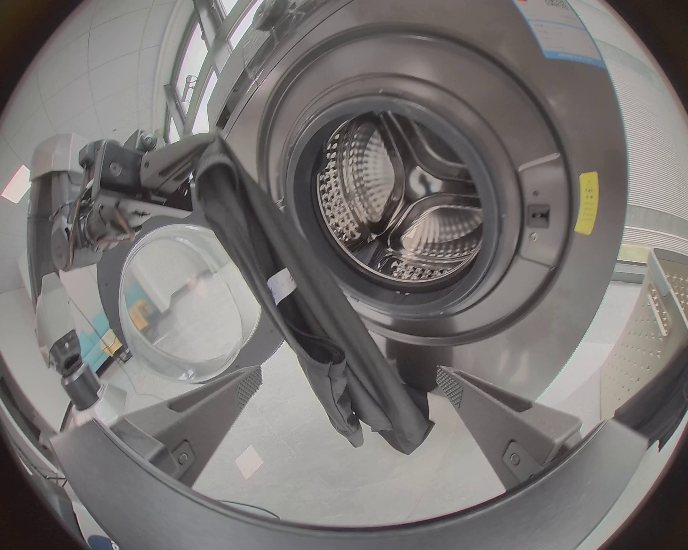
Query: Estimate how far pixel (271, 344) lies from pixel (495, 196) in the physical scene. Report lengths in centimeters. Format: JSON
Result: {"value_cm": 47}
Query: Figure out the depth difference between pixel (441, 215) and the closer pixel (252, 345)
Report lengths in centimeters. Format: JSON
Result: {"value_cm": 7}
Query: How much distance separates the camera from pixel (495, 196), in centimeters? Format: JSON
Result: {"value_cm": 13}
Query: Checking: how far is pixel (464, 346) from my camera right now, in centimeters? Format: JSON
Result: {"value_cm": 25}
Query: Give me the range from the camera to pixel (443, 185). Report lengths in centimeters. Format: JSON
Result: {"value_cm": 39}
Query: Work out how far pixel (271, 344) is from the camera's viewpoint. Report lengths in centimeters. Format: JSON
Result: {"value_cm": 40}
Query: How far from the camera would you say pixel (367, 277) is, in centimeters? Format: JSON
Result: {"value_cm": 39}
